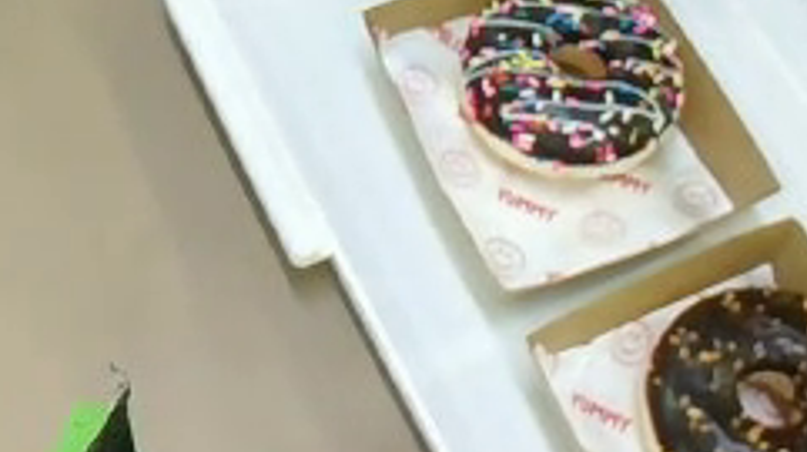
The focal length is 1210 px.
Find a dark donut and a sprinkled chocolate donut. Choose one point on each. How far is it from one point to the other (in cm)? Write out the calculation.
Dark donut: pixel (785, 343), depth ≈ 44.1 cm
Sprinkled chocolate donut: pixel (567, 58), depth ≈ 49.6 cm
Offset in the image plane ≈ 13.4 cm
Depth offset = 49.6 - 44.1 = 5.5 cm
Straight-line distance = sqrt(offset in the image plane^2 + depth offset^2) = sqrt(13.4^2 + 5.5^2) = 14.5 cm
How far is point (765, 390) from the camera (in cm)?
43.3
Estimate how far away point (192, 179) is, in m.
0.49
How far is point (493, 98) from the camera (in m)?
0.49
